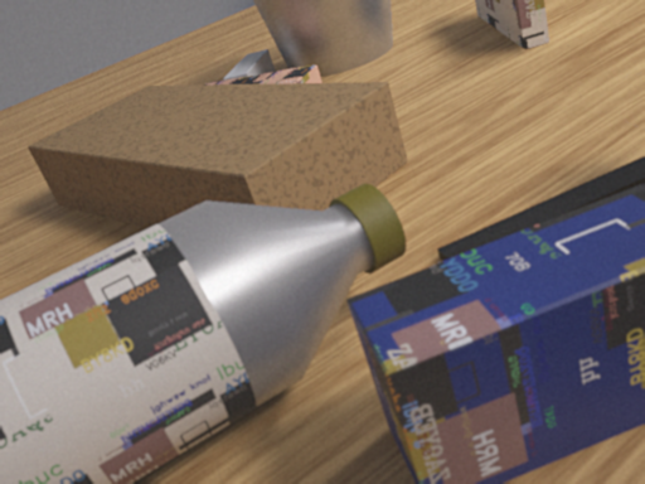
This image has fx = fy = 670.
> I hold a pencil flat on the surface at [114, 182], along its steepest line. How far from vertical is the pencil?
Roughly 0 deg.
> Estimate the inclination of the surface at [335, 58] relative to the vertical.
Roughly 10 deg.
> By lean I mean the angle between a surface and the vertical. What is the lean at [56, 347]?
Roughly 51 deg.
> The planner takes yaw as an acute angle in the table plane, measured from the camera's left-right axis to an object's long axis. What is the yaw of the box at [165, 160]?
Roughly 43 deg.
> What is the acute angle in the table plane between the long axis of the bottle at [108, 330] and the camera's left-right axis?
Roughly 29 deg.
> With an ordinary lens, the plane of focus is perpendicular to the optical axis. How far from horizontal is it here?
Roughly 62 deg.
